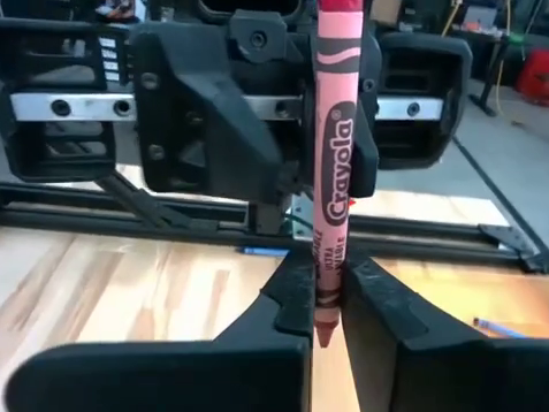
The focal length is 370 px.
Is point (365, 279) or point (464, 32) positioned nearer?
point (365, 279)

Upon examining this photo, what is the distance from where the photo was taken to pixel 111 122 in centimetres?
15.3

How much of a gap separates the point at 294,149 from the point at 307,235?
34.0cm

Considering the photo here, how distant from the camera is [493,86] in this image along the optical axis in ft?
13.832

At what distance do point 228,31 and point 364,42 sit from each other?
5.2 centimetres

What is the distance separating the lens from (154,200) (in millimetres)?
483

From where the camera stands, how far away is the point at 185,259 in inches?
18.78

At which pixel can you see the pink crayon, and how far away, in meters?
(332, 196), 0.089 meters

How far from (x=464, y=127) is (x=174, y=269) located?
369.2 centimetres

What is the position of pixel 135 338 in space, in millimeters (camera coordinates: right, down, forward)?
(-136, 131, 379)

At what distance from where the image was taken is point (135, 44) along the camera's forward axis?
0.396ft

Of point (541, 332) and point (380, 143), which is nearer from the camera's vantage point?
point (380, 143)

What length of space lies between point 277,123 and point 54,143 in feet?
0.294

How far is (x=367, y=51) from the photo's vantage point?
136mm

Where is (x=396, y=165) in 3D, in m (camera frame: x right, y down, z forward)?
(0.057, -0.019, 0.172)

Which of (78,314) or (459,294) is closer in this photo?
(78,314)

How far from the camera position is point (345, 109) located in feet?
0.264

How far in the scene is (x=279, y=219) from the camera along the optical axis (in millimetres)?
488
